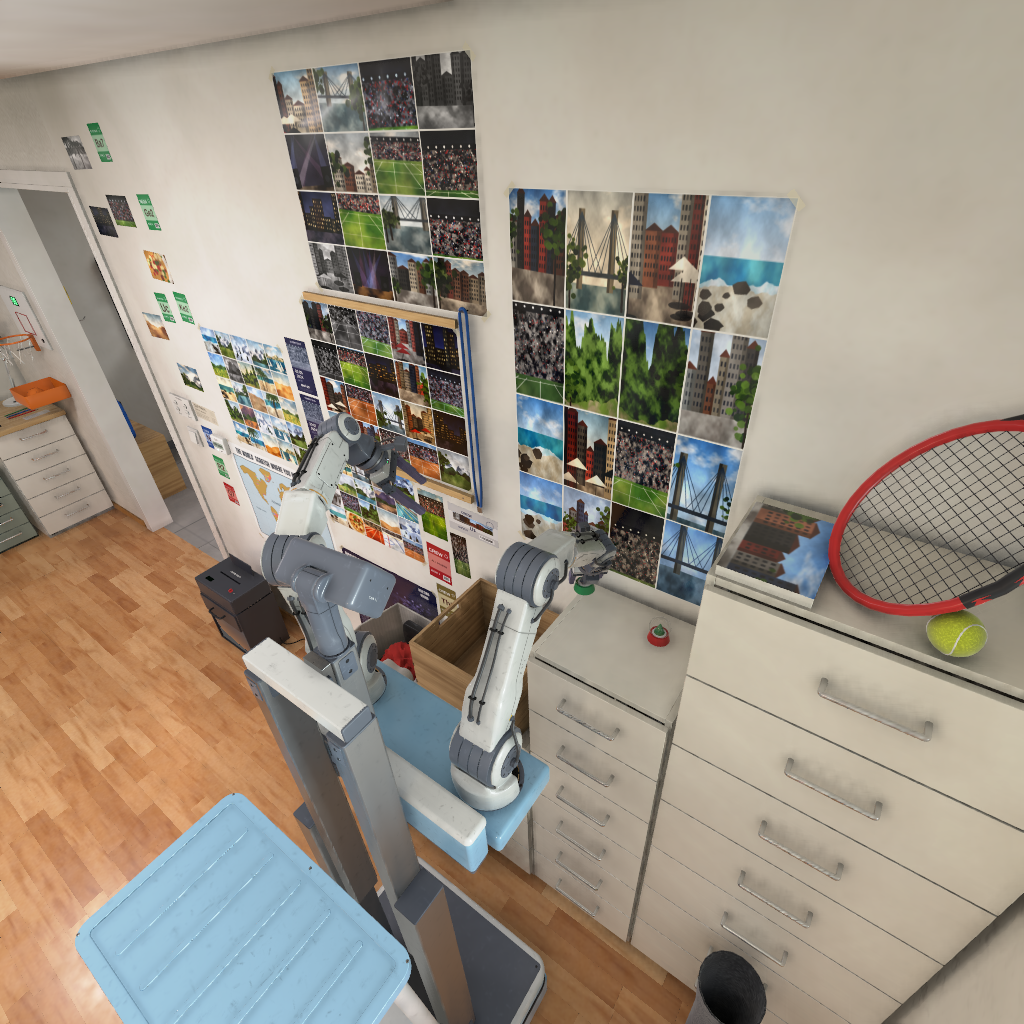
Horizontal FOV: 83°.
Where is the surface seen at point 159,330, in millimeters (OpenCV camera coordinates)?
(-1449, -746, 2356)

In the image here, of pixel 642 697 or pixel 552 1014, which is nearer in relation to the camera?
pixel 642 697

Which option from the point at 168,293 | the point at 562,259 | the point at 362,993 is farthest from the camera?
the point at 168,293

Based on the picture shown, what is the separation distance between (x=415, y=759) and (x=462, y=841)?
23.3 cm

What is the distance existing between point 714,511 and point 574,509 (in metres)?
0.366

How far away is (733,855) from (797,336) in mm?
1103

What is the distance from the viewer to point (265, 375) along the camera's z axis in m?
2.039

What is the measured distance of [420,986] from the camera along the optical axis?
5.312ft

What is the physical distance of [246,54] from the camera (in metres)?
1.371

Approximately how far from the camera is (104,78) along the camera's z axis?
1742mm

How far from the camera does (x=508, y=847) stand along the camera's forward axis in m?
2.007

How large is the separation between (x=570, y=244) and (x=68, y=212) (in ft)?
14.234

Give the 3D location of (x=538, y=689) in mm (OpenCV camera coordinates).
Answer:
(65, 433, 1400)

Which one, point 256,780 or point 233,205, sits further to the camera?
point 256,780

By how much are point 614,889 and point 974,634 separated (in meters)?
1.378

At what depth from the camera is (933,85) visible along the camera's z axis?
735mm

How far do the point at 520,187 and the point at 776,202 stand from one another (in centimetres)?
48.7

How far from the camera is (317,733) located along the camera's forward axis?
3.436ft

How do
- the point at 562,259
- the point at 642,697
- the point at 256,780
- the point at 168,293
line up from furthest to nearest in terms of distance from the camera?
the point at 256,780
the point at 168,293
the point at 642,697
the point at 562,259

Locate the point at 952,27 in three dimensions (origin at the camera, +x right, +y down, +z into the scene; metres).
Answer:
(0.539, -0.593, 0.701)

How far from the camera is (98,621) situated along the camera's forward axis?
10.448ft

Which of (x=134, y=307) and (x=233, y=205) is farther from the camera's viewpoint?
(x=134, y=307)

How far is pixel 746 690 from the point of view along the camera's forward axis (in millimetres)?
1008
